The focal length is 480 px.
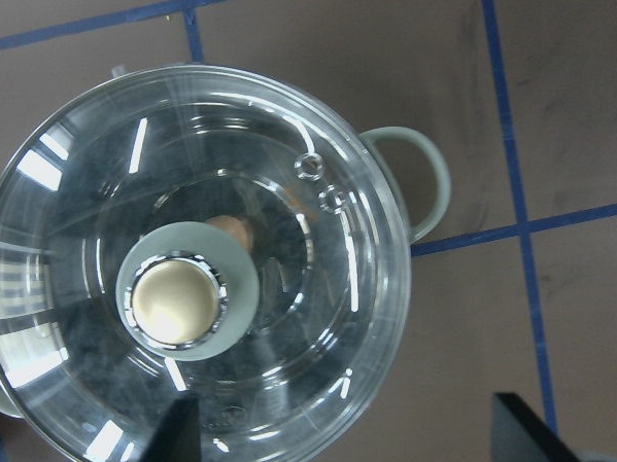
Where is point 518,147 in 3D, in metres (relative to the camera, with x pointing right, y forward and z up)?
(0.169, 0.382, 0.067)

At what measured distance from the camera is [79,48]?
37.6 centimetres

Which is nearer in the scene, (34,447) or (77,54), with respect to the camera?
(77,54)

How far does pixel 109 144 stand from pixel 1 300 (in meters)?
0.103

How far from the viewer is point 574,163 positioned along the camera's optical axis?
38.3 centimetres

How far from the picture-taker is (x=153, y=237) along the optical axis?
0.222 metres

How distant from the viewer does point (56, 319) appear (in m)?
0.276

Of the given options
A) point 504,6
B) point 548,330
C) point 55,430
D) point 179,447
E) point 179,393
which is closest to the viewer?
point 179,447

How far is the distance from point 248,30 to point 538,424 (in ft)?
1.126

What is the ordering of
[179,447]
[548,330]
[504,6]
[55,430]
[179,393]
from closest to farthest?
[179,447]
[55,430]
[179,393]
[504,6]
[548,330]

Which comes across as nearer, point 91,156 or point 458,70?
point 91,156

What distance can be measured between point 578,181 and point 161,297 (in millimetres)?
342

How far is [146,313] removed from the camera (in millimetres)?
204

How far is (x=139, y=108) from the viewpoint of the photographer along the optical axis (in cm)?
26.4

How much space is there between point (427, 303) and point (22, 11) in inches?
15.78

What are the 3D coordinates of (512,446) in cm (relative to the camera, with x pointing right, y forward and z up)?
(5.6, 13.0, -5.9)

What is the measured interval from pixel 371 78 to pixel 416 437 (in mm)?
301

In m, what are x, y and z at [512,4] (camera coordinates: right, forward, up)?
(0.160, 0.371, 0.178)

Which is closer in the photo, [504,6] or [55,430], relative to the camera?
[55,430]

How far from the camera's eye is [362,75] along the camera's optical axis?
0.377 metres

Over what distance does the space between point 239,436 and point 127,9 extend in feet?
1.071

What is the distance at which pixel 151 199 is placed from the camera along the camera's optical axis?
0.303 metres

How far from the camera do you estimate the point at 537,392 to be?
400 millimetres
